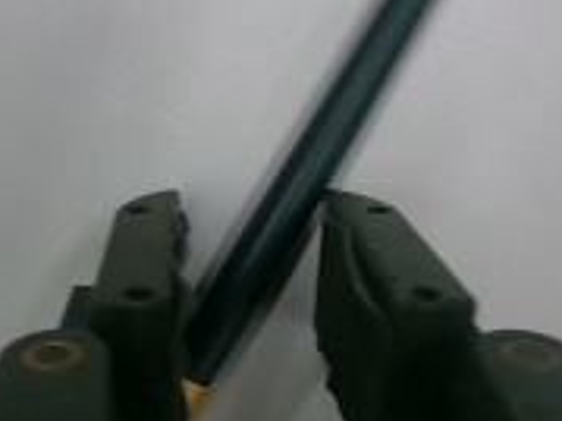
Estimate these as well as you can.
3D distance between the pencil @ (362, 54) and the spot at pixel (503, 256): 0.039 m.
deeper object, the spot at pixel (394, 281) vs the spot at pixel (494, 20): The spot at pixel (494, 20).
closest between the spot at pixel (431, 149) and the spot at pixel (177, 384): The spot at pixel (177, 384).
range to the pencil @ (362, 54): 0.110 m.
the spot at pixel (293, 224) range from camera: 0.109 m.
viewer distance to the spot at pixel (503, 256): 0.113 m.
